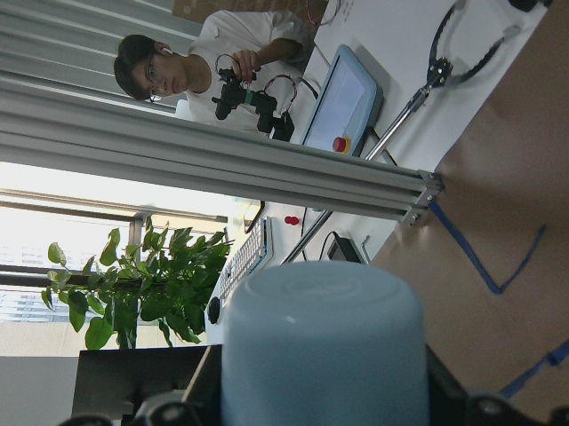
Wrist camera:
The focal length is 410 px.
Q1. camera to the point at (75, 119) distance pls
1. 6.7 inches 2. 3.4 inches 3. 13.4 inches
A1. 3. 13.4 inches

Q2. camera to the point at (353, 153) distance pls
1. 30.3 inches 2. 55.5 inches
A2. 1. 30.3 inches

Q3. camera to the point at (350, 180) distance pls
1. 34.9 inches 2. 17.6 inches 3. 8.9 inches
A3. 2. 17.6 inches

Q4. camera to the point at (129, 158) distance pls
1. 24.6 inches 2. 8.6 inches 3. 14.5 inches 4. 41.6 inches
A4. 3. 14.5 inches

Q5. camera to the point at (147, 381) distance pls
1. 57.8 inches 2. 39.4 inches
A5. 2. 39.4 inches

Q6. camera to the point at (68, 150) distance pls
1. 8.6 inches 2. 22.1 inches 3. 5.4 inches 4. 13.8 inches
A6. 4. 13.8 inches

